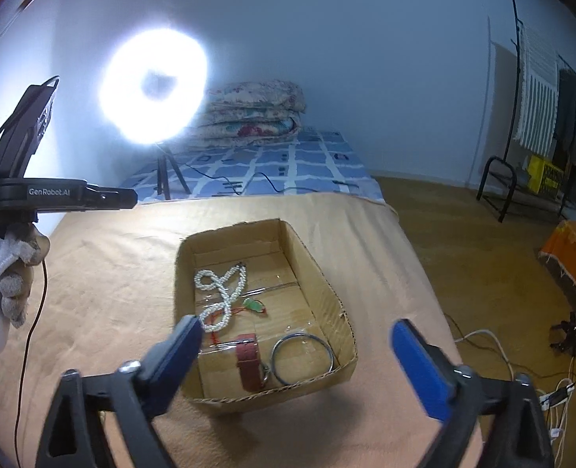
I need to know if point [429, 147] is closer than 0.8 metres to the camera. no
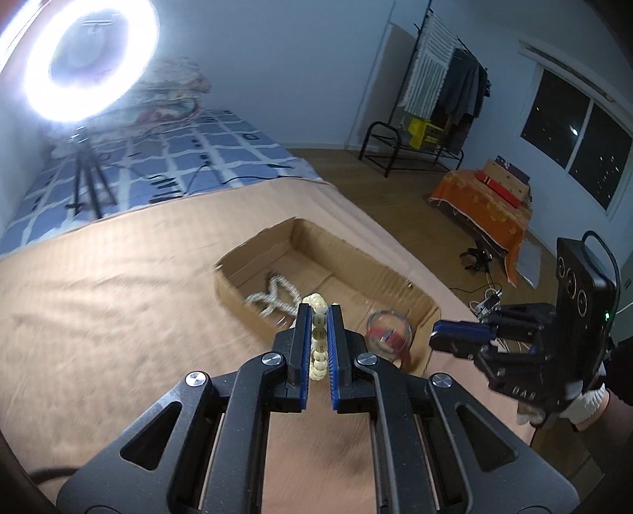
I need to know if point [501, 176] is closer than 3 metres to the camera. yes
